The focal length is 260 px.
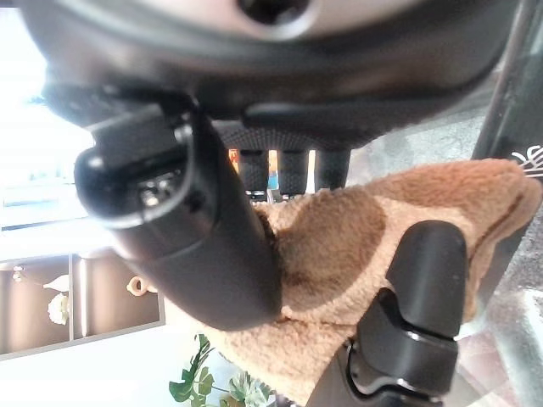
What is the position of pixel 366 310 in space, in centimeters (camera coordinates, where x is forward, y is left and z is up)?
(9.3, -3.5, -3.6)

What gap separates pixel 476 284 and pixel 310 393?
80 millimetres

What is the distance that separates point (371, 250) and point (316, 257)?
0.81 inches

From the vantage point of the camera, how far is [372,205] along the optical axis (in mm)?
98

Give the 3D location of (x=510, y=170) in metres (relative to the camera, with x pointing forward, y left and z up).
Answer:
(0.098, -0.092, 0.016)

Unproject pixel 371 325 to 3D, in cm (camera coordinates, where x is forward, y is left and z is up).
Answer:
(9.0, -3.5, -4.0)

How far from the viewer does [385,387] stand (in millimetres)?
81

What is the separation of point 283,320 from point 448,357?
0.055 metres

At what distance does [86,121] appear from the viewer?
50 millimetres

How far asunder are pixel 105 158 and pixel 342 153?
8.8cm

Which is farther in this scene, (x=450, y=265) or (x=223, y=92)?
(x=450, y=265)

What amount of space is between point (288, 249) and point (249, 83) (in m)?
0.062

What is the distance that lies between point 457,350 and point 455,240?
0.035 meters

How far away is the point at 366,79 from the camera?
0.156 feet

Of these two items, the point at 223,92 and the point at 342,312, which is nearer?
the point at 223,92

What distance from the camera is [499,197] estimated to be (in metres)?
0.097

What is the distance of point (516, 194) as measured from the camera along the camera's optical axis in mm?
97

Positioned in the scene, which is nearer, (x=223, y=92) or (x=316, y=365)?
(x=223, y=92)

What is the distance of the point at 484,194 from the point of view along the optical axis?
0.097m

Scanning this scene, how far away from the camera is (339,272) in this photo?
0.095m

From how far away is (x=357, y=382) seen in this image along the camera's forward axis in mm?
89
